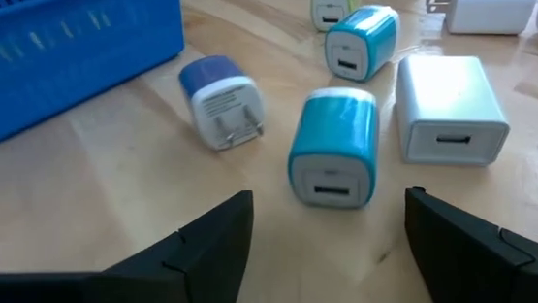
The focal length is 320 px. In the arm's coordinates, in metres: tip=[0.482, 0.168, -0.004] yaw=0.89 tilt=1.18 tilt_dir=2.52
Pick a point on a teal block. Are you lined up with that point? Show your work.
Teal block: at (332, 147)
Spot straight below the gripper: (337, 207)
Error right in the picture ~ 0.001 m
Error up in the picture ~ 0.006 m
Picture right, in the arm's axes = (cos(yaw), sin(yaw)) = (cos(0.89), sin(0.89)) = (0.629, 0.777)
Picture up, in the arm's axes = (-sin(yaw), cos(yaw)) = (-0.777, 0.629)
Move = error right * picture right + error up * picture up = 0.001 * (0.629, 0.777) + 0.006 * (-0.777, 0.629) = (-0.004, 0.005) m
New position = tip + move = (0.482, 0.168) + (-0.004, 0.005) = (0.478, 0.173) m
Distance to move = sqrt((-0.004)**2 + 0.005**2) = 0.006 m
Lined up (within 0.02 m)? 0.006 < 0.02, so yes
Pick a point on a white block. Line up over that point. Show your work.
White block: at (449, 107)
Spot straight below the gripper: (337, 207)
Error right in the picture ~ 0.045 m
Error up in the picture ~ 0.030 m
Picture right, in the arm's axes = (cos(yaw), sin(yaw)) = (cos(0.89), sin(0.89)) = (0.629, 0.777)
Picture up, in the arm's axes = (-sin(yaw), cos(yaw)) = (-0.777, 0.629)
Move = error right * picture right + error up * picture up = 0.045 * (0.629, 0.777) + 0.030 * (-0.777, 0.629) = (0.005, 0.054) m
New position = tip + move = (0.482, 0.168) + (0.005, 0.054) = (0.487, 0.222) m
Distance to move = sqrt(0.005**2 + 0.054**2) = 0.054 m
Lined up before moving (within 0.02 m)? 0.054 >= 0.02, so no
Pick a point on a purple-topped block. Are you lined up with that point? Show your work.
Purple-topped block: at (221, 96)
Spot straight below the gripper: (337, 207)
Error right in the picture ~ -0.042 m
Error up in the picture ~ 0.042 m
Picture right, in the arm's axes = (cos(yaw), sin(yaw)) = (cos(0.89), sin(0.89)) = (0.629, 0.777)
Picture up, in the arm's axes = (-sin(yaw), cos(yaw)) = (-0.777, 0.629)
Move = error right * picture right + error up * picture up = -0.042 * (0.629, 0.777) + 0.042 * (-0.777, 0.629) = (-0.059, -0.006) m
New position = tip + move = (0.482, 0.168) + (-0.059, -0.006) = (0.423, 0.162) m
Distance to move = sqrt((-0.059)**2 + (-0.006)**2) = 0.059 m
Lined up (within 0.02 m)? 0.059 >= 0.02, so no
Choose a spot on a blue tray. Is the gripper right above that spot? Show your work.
Blue tray: at (85, 39)
Spot straight below the gripper: (337, 207)
Error right in the picture ~ -0.123 m
Error up in the picture ~ 0.095 m
Picture right, in the arm's axes = (cos(yaw), sin(yaw)) = (cos(0.89), sin(0.89)) = (0.629, 0.777)
Picture up, in the arm's axes = (-sin(yaw), cos(yaw)) = (-0.777, 0.629)
Move = error right * picture right + error up * picture up = -0.123 * (0.629, 0.777) + 0.095 * (-0.777, 0.629) = (-0.151, -0.036) m
New position = tip + move = (0.482, 0.168) + (-0.151, -0.036) = (0.331, 0.132) m
Distance to move = sqrt((-0.151)**2 + (-0.036)**2) = 0.155 m
Lined up (within 0.02 m)? 0.155 >= 0.02, so no
